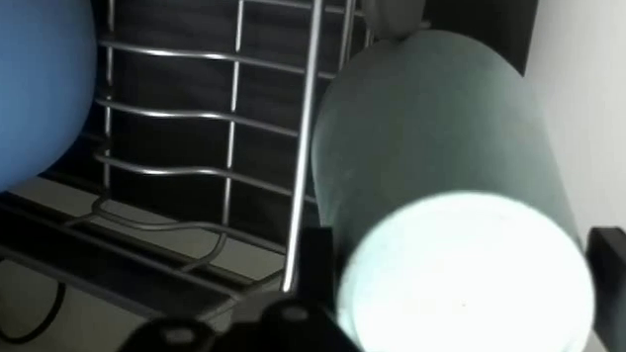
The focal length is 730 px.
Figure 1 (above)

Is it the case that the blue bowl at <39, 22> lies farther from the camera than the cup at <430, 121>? yes
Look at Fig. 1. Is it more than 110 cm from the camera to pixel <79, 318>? no
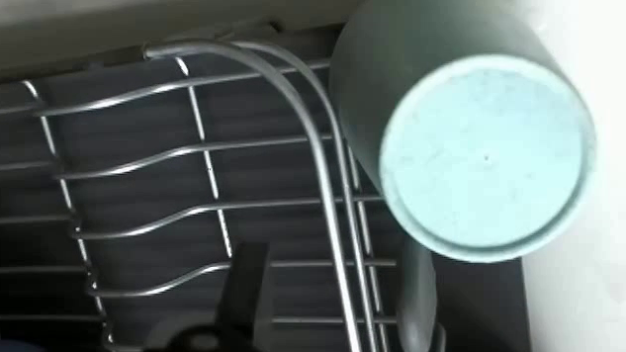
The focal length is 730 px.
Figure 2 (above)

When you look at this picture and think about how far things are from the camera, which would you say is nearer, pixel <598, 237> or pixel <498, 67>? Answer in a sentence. Out of pixel <598, 237> and pixel <498, 67>, closest to the camera is pixel <498, 67>.
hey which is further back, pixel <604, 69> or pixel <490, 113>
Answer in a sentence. Out of pixel <604, 69> and pixel <490, 113>, the one further from the camera is pixel <604, 69>.
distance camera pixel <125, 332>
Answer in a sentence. In camera coordinates, pixel <125, 332> has a depth of 41.2 cm.
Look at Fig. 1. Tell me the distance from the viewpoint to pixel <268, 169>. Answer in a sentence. Pixel <268, 169> has a depth from the camera of 38.5 cm.
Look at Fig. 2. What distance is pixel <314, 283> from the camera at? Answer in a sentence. The distance between the lens and pixel <314, 283> is 35.7 cm.
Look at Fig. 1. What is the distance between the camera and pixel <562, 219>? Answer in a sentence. Measured from the camera, pixel <562, 219> is 15.6 cm away.
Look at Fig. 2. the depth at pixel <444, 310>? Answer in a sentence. The depth at pixel <444, 310> is 35.8 cm.
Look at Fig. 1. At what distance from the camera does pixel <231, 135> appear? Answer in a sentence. The distance from the camera to pixel <231, 135> is 39.0 cm.
